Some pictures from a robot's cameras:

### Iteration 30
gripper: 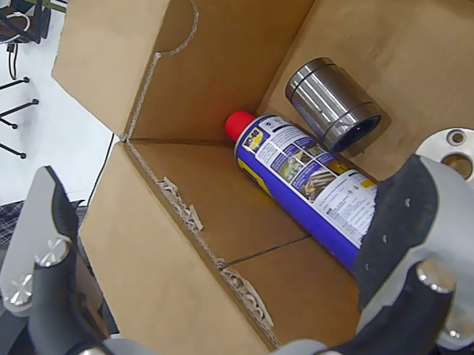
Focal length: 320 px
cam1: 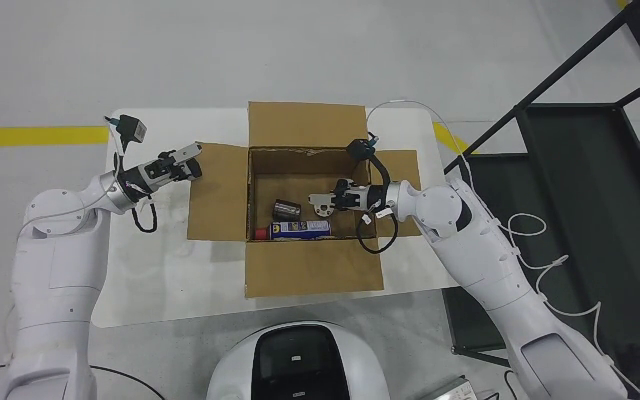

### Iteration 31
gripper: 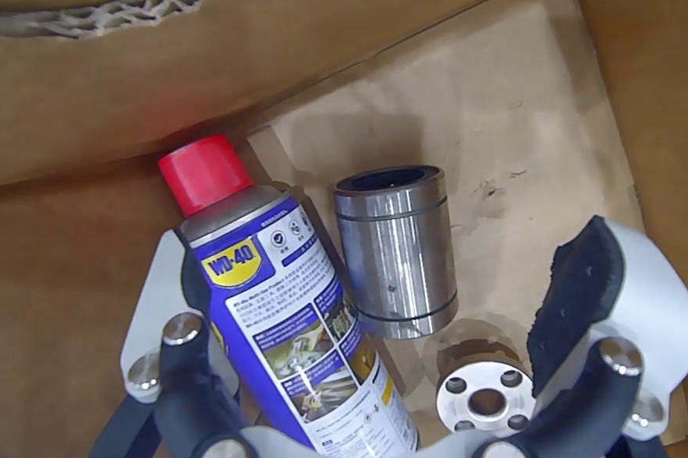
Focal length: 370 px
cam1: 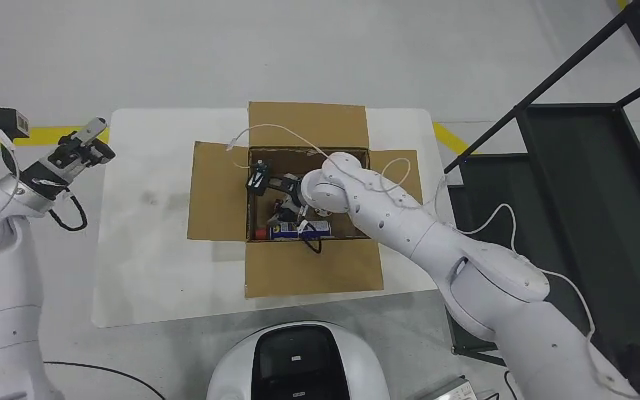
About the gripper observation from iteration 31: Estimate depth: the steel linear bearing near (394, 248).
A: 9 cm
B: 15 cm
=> B
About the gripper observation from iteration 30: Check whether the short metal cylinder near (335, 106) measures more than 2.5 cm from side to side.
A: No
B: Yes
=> B
